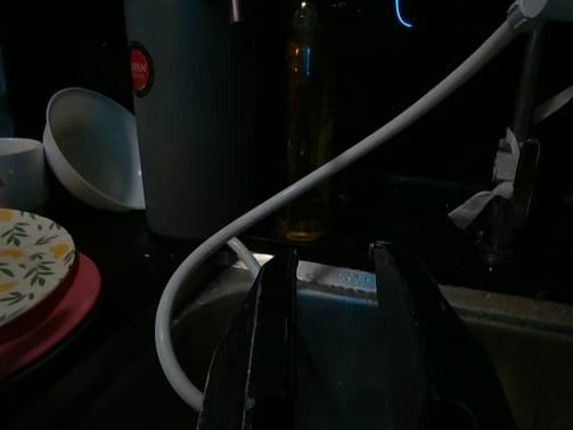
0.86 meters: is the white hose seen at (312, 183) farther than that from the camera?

No.

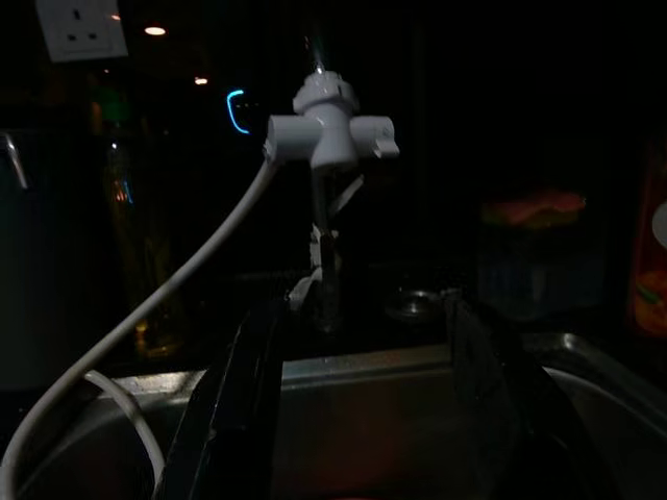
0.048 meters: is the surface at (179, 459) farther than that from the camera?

Yes.

